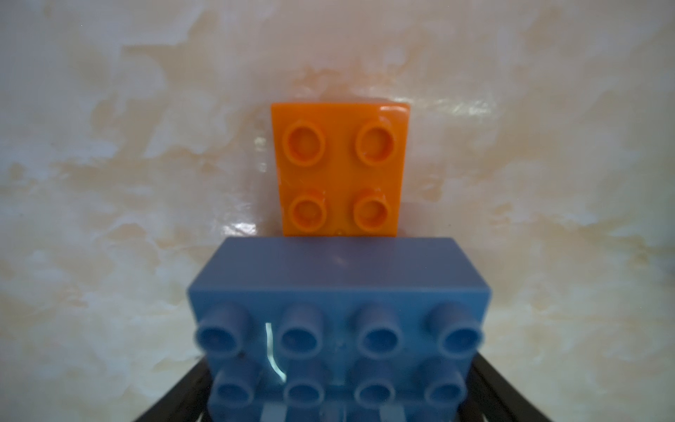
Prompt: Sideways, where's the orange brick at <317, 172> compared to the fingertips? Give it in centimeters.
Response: My estimate is 0.6 centimetres left.

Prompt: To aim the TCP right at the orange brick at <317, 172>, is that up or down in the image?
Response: Camera frame says up.

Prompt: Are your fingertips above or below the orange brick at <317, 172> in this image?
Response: The fingertips appear below the orange brick at <317, 172> in the image.

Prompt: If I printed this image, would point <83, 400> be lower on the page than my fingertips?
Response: Yes.

